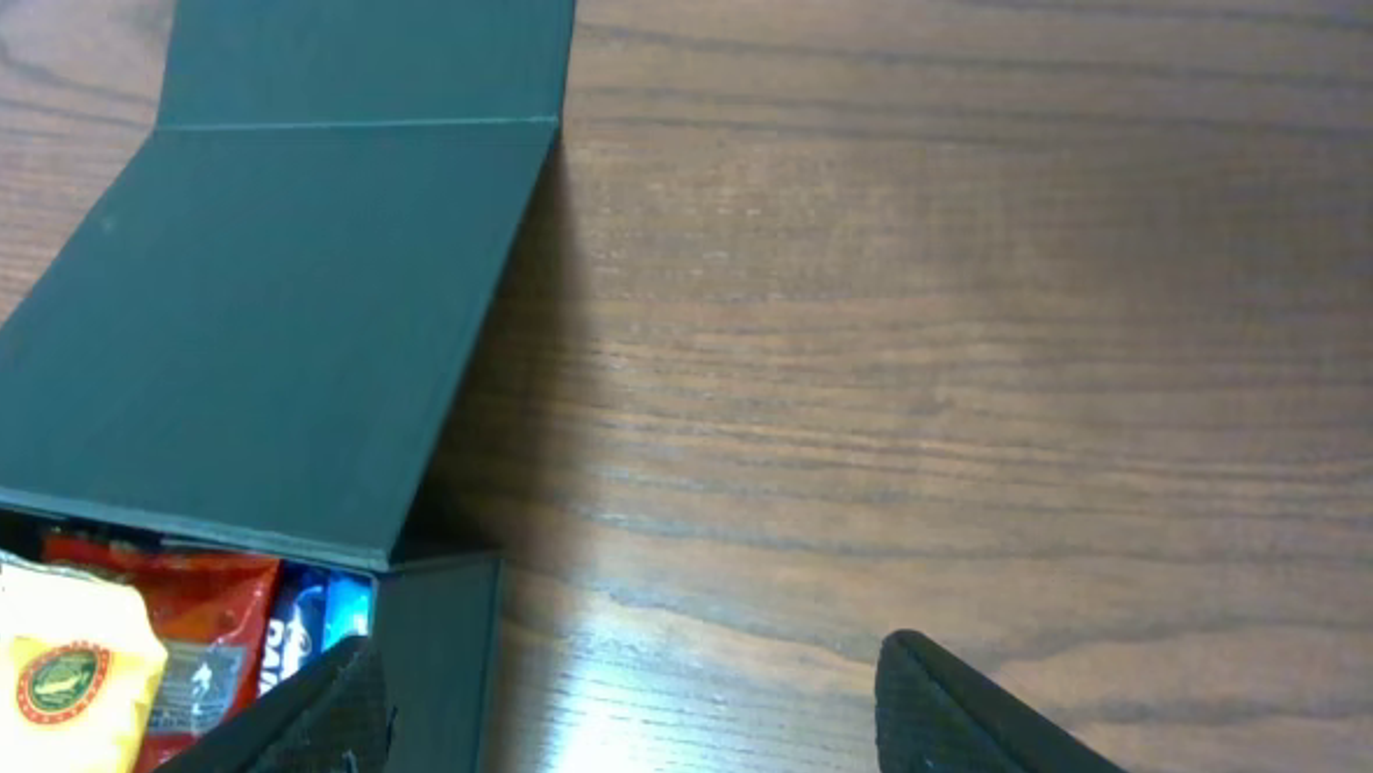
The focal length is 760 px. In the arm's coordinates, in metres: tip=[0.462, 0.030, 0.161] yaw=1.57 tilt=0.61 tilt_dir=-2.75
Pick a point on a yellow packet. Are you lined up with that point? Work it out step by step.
Yellow packet: at (26, 650)
Where the gripper would land if lowered straight down: (752, 580)
Offset right in the image ≈ -0.218 m
Offset up in the image ≈ -0.022 m
Image right, in the arm's axes = (cos(yaw), sin(yaw)) = (cos(1.57), sin(1.57)) = (0.001, 1.000)
Image up, in the arm's axes = (-sin(yaw), cos(yaw)) = (-1.000, 0.001)
Move = offset right × image right + offset up × image up = -0.218 × (0.001, 1.000) + (-0.022) × (-1.000, 0.001) = (0.022, -0.218) m
Target = tip + move = (0.462, 0.030) + (0.022, -0.218) = (0.484, -0.188) m
Length of the move = √(0.022² + (-0.218)²) = 0.219 m
Lined up (within 0.02 m)? 0.219 ≥ 0.02, so no
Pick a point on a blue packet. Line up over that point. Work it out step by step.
Blue packet: at (294, 625)
Where the gripper would land if lowered straight down: (752, 580)
Offset right in the image ≈ -0.155 m
Offset up in the image ≈ -0.018 m
Image right, in the arm's axes = (cos(yaw), sin(yaw)) = (cos(1.57), sin(1.57)) = (0.001, 1.000)
Image up, in the arm's axes = (-sin(yaw), cos(yaw)) = (-1.000, 0.001)
Move = offset right × image right + offset up × image up = -0.155 × (0.001, 1.000) + (-0.018) × (-1.000, 0.001) = (0.018, -0.155) m
Target = tip + move = (0.462, 0.030) + (0.018, -0.155) = (0.480, -0.125) m
Length of the move = √(0.018² + (-0.155)²) = 0.156 m
Already lined up (within 0.02 m)? 0.156 ≥ 0.02, so no
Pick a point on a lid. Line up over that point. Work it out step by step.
Lid: at (201, 396)
Where the gripper would land if lowered straight down: (752, 580)
Offset right in the image ≈ -0.177 m
Offset up in the image ≈ 0.060 m
Image right, in the arm's axes = (cos(yaw), sin(yaw)) = (cos(1.57), sin(1.57)) = (0.001, 1.000)
Image up, in the arm's axes = (-sin(yaw), cos(yaw)) = (-1.000, 0.001)
Move = offset right × image right + offset up × image up = -0.177 × (0.001, 1.000) + 0.060 × (-1.000, 0.001) = (-0.060, -0.177) m
Target = tip + move = (0.462, 0.030) + (-0.060, -0.177) = (0.402, -0.147) m
Length of the move = √((-0.060)² + (-0.177)²) = 0.187 m
Already lined up (within 0.02 m)? 0.187 ≥ 0.02, so no
